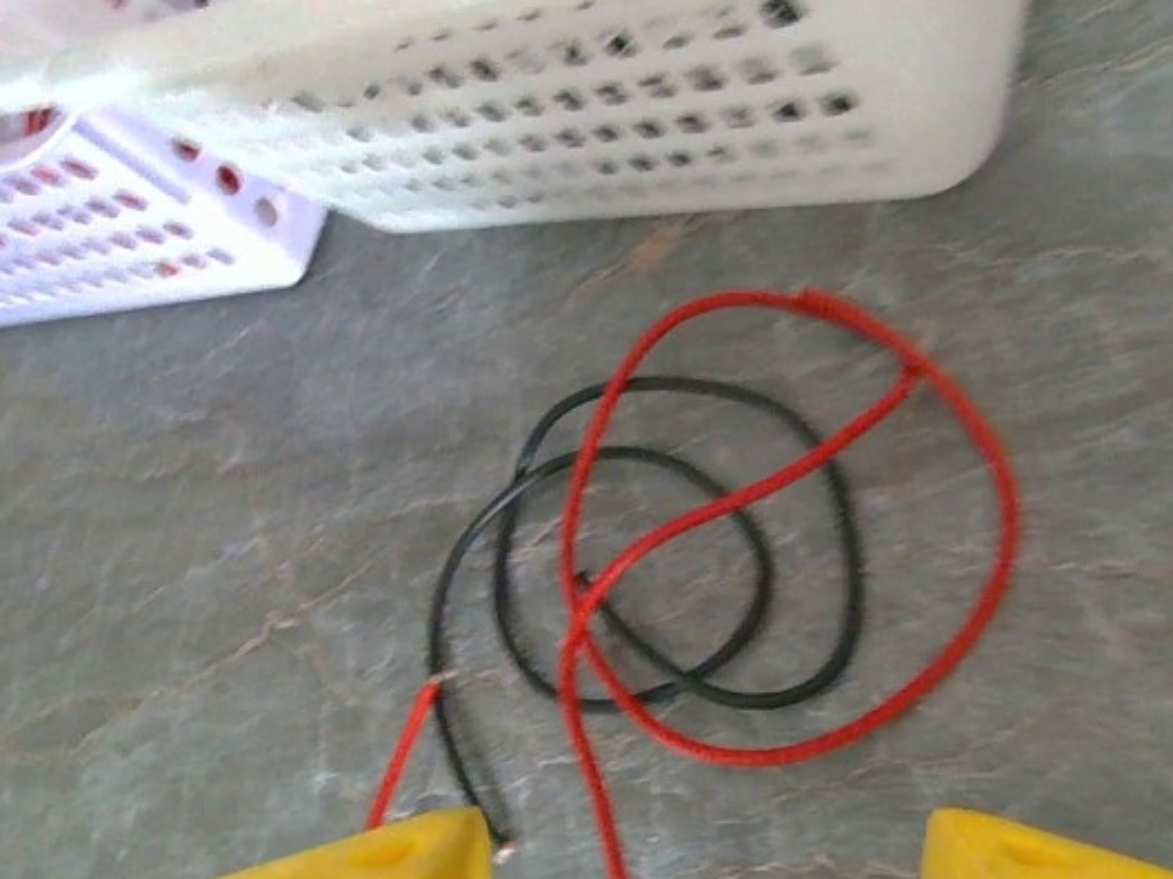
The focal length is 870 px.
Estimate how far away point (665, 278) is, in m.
0.231
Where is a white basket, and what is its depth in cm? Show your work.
Pixel: (412, 112)
Opposite edges: (149, 115), (1000, 115)
Size in pixels = 1000 − 149 = 851 px
Physical size ≈ 20.0 cm
Depth = focal length × physical size ÷ size in pixels = 870 × 20.0 ÷ 851 = 20.4 cm
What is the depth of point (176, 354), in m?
0.319
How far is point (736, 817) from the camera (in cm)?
17.3
